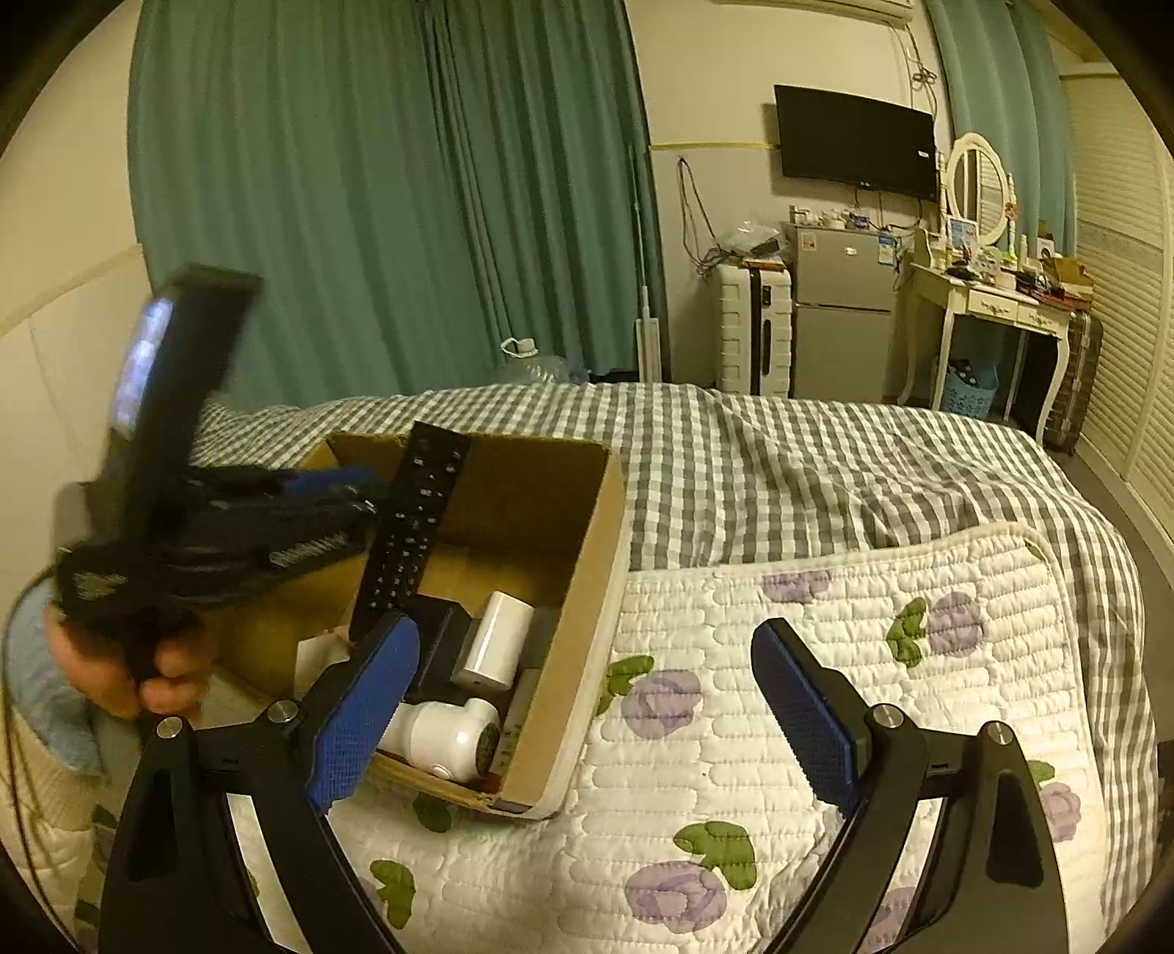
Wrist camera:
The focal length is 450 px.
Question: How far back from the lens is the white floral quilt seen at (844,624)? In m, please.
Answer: Approximately 0.233 m

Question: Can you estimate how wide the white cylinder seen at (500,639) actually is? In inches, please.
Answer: Approximately 1.1 in

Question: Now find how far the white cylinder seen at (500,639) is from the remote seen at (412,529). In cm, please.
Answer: Approximately 8.3 cm

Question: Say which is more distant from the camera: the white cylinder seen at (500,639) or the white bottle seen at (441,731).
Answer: The white cylinder

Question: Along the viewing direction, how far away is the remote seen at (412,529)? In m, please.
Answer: Approximately 0.252 m

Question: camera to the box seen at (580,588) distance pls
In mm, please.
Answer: Approximately 186 mm

